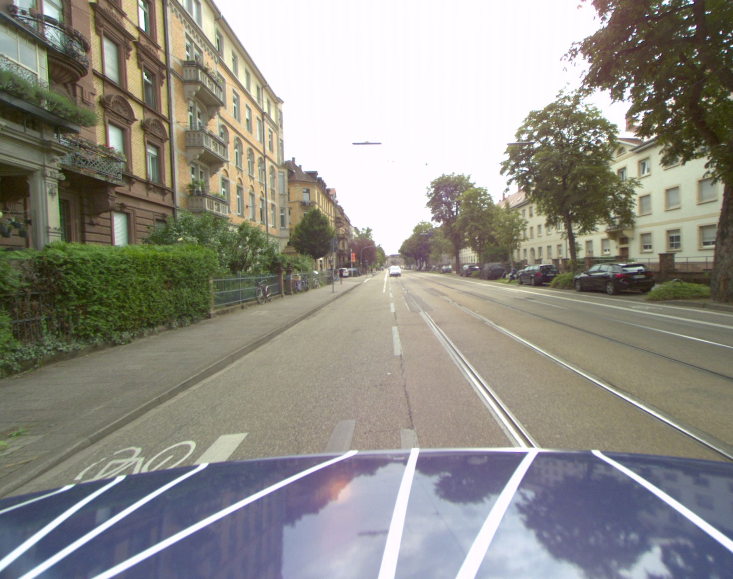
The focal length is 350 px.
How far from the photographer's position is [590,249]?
3302cm

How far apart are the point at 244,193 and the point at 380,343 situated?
85.1 feet

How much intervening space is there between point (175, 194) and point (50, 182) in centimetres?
960

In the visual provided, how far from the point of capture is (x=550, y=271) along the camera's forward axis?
21540mm

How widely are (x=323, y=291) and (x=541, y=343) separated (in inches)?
737

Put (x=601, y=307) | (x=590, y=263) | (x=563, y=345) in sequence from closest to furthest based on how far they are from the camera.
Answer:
(x=563, y=345) → (x=601, y=307) → (x=590, y=263)

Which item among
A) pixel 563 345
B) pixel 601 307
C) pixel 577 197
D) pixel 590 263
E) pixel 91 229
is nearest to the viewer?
pixel 563 345

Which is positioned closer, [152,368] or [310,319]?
[152,368]

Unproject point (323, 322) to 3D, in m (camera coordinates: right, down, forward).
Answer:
(-1.28, 1.05, 11.82)

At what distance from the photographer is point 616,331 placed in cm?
729

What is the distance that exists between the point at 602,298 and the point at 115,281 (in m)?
16.4

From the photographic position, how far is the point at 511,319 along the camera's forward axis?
31.5 feet

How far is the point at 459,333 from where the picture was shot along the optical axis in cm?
823

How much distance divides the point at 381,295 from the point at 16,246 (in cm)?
1431

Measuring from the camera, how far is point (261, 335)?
9.46 meters

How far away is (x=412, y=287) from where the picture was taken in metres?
25.8

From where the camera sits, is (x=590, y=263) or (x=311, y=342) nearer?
(x=311, y=342)

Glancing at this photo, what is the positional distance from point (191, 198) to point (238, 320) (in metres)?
12.9

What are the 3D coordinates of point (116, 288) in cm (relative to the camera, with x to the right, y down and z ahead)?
(-490, -4, 788)

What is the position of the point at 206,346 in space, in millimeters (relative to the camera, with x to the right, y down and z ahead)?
(-3385, 1214, 8364)

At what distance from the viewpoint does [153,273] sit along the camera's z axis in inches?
353

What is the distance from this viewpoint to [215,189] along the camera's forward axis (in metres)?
25.0

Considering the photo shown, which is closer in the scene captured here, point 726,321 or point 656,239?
point 726,321
